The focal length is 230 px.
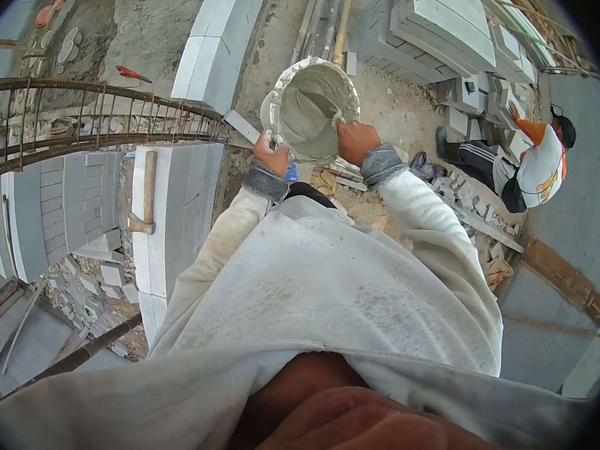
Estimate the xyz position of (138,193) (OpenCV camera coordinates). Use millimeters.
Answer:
(-563, -115, 659)

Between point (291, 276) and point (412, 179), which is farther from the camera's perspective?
point (412, 179)

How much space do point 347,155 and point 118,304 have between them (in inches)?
108.99

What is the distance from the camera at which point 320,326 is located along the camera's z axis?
20.3 cm

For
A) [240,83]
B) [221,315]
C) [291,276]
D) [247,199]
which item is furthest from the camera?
[240,83]

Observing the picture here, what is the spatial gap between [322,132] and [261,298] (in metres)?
0.500

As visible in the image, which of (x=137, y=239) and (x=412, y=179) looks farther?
(x=137, y=239)

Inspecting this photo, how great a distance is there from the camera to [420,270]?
275 mm

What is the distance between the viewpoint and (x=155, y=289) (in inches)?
31.16

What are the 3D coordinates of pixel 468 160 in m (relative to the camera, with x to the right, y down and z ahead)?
(1.301, -0.499, 1.376)

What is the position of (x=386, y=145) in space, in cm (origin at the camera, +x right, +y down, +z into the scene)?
(15.9, -14.4, 38.1)

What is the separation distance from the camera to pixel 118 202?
145.4cm

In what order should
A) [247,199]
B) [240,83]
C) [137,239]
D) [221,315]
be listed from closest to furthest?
1. [221,315]
2. [247,199]
3. [137,239]
4. [240,83]

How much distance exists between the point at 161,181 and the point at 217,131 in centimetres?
82.4

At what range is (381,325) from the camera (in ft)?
0.674

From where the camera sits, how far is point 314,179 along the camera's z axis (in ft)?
5.731

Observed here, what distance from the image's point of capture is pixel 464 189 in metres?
1.869

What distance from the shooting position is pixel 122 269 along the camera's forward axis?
1597mm

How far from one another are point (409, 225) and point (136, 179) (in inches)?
32.41

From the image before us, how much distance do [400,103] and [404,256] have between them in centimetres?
184.2

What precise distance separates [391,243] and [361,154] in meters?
0.171

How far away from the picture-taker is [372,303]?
233mm

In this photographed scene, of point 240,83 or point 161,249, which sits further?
point 240,83
